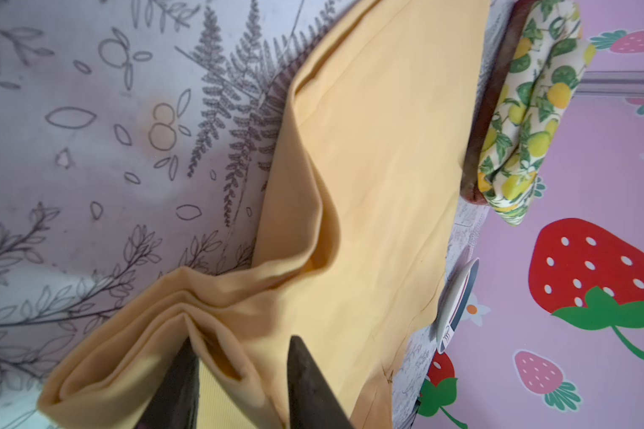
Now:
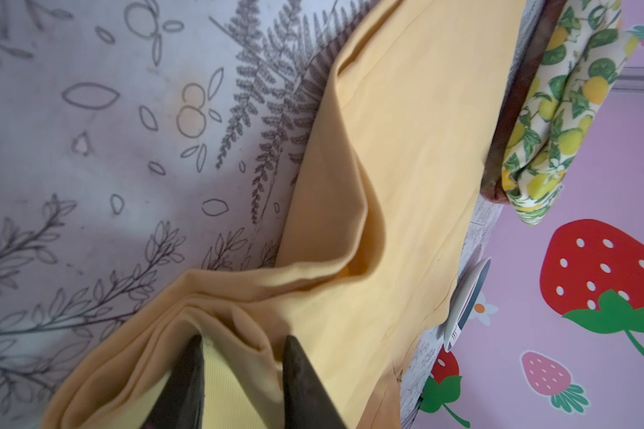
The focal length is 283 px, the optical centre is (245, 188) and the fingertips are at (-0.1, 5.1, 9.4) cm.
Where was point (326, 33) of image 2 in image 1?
[286, 54]
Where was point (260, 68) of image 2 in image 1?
[224, 88]
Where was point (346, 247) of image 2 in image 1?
[306, 242]
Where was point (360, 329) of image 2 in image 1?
[343, 328]
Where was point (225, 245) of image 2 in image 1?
[200, 247]
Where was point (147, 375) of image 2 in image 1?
[126, 364]
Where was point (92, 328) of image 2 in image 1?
[76, 323]
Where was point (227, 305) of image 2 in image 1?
[205, 303]
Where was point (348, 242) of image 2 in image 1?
[308, 238]
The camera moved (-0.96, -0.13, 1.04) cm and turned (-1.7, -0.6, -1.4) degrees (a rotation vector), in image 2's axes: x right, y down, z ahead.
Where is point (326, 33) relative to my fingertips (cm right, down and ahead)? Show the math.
Same point in image 1: (286, 54)
Lens distortion: small
With the camera's turn undone = (286, 54) rotated by (1.7, 0.6, 1.4) degrees = (293, 44)
Parallax in x = 293 - 326 = -33 px
Pixels from centre = 293 - 245 = 48 px
Depth = (focal length * move right - pixels from centre * move ahead) / parallax = (283 * (-0.96) - 48 * 1.04) / (-33) = (-271.68 - 49.92) / (-33) = -321.6 / (-33) = 9.7 cm
Right of the camera ~ 2.8 cm
Down from the camera ~ -5.0 cm
Offset = (right, down, depth) - fingertips = (2.8, -5.0, 9.7) - (-0.1, 5.1, 9.4) = (2.9, -10.1, 0.3) cm
Between the fingers? no
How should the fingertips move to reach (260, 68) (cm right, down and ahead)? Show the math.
Same point in image 1: (224, 88)
Lens distortion: small
With the camera's turn undone = (224, 88) rotated by (1.7, 0.6, 1.4) degrees = (229, 78)
Parallax in x = 229 - 260 = -31 px
Pixels from centre = 229 - 245 = -16 px
Depth = (focal length * move right - pixels from centre * move ahead) / parallax = (283 * (-0.96) - (-16) * 1.04) / (-31) = (-271.68 - (-16.64)) / (-31) = -255.04 / (-31) = 8.2 cm
Right of the camera ~ 0.4 cm
Down from the camera ~ -3.3 cm
Offset = (right, down, depth) - fingertips = (0.4, -3.3, 8.2) - (-0.1, 5.1, 9.4) = (0.5, -8.4, -1.2) cm
Between the fingers? no
